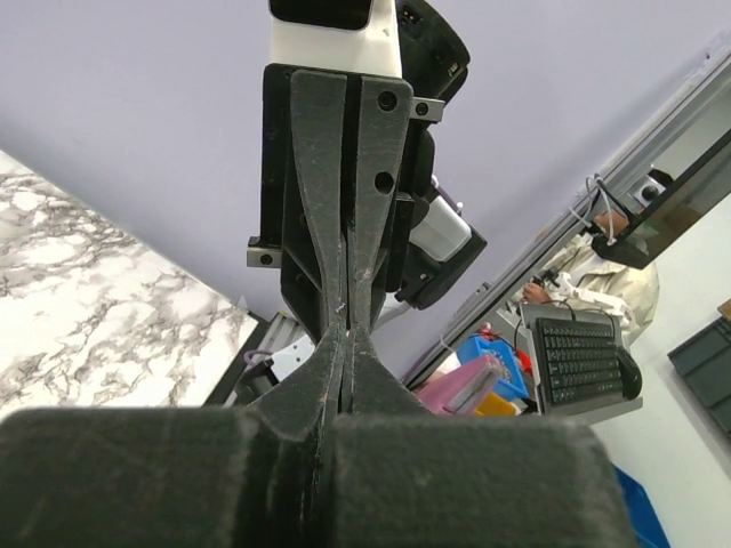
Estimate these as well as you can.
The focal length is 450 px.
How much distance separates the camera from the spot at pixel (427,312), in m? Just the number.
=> 0.863
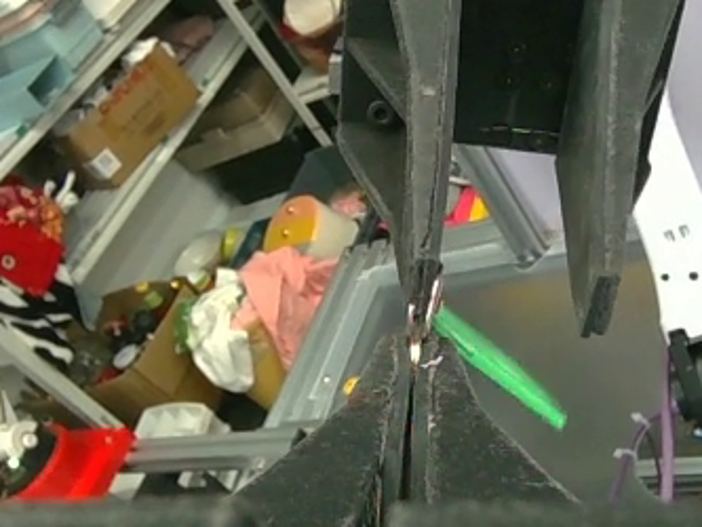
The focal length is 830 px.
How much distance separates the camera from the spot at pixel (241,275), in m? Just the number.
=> 2.212
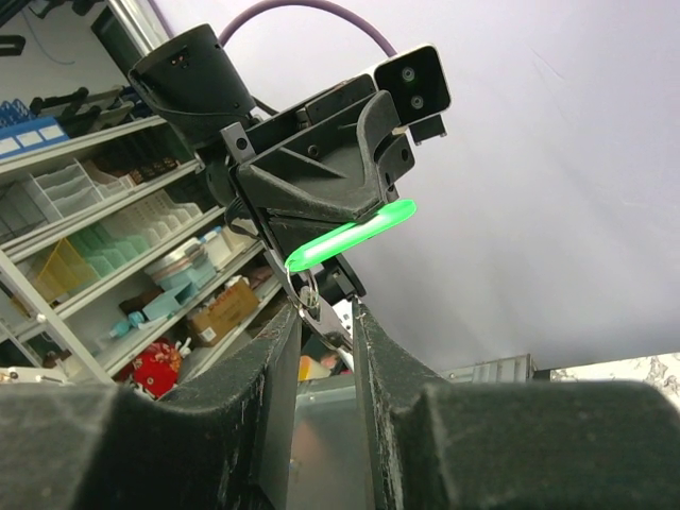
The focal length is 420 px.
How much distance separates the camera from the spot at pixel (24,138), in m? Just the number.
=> 1.785
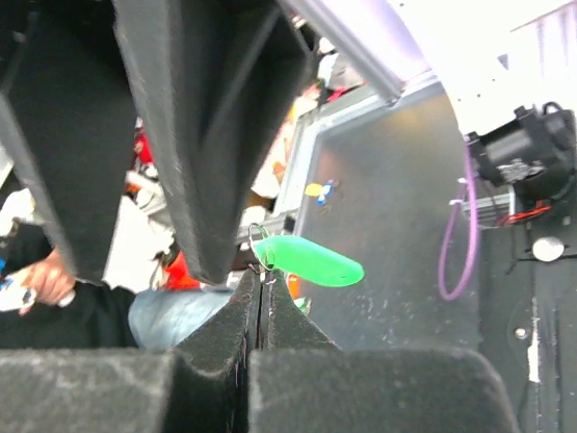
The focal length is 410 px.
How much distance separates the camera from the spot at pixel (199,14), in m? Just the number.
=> 0.108
